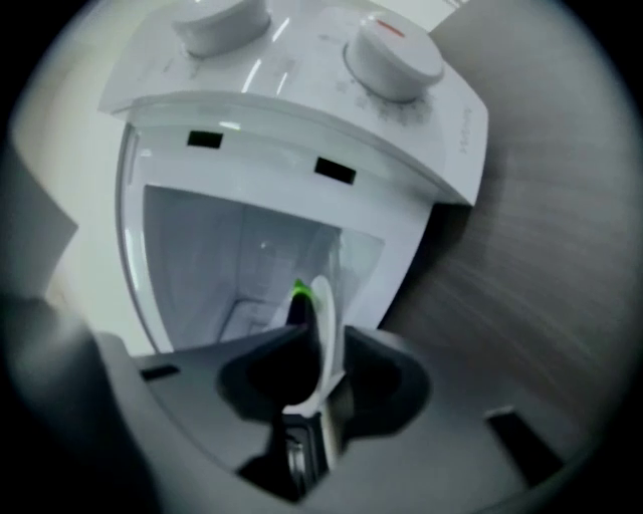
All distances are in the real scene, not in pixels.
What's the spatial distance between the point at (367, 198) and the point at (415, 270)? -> 8.3 cm
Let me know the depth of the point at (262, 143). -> 6.7 cm
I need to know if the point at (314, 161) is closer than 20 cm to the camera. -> Yes
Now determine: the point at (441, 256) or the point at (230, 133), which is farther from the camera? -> The point at (441, 256)
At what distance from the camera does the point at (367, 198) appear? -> 8.9 cm
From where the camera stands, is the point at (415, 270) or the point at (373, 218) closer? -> The point at (373, 218)
